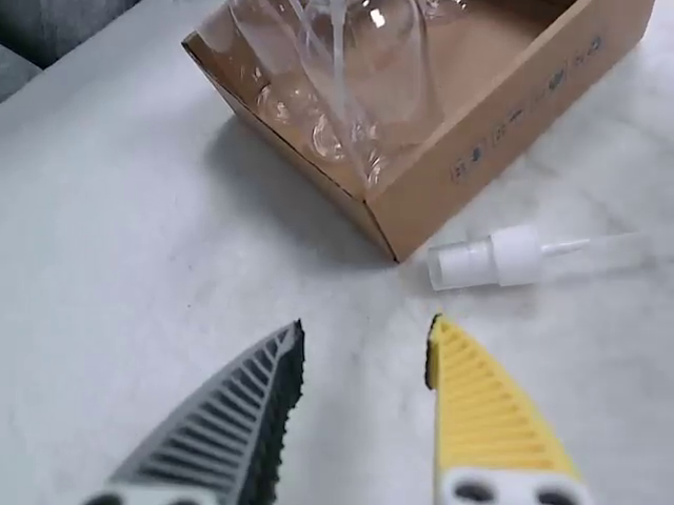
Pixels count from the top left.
Input: Which lies at a shorter distance from the camera: pixel (318,365) or pixel (445,36)?
Output: pixel (318,365)
Input: I'm trying to figure out if pixel (282,137) or pixel (463,421) is closer to the camera. Which?
Output: pixel (463,421)
Input: Which one is more distant from the lens: pixel (656,94) or pixel (253,437)?
Output: pixel (656,94)
Input: Can you tell if pixel (601,486) is more than 20 cm away from the camera?
Output: no
Input: From pixel (463,421), how far is pixel (445,36) (centimeters)? Roughly is fine. Digits only.
Output: 22
